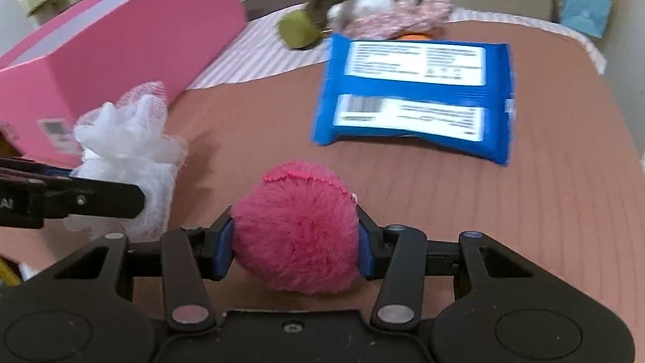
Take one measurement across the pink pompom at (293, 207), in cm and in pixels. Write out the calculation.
Real size ≈ 4.9 cm
Endpoints: (291, 161), (299, 292)
Size in pixels = √((299 − 291)² + (292 − 161)²) = 131 px
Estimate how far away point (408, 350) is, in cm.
4.8
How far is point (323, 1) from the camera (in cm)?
26.9
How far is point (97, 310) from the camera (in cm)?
5.2
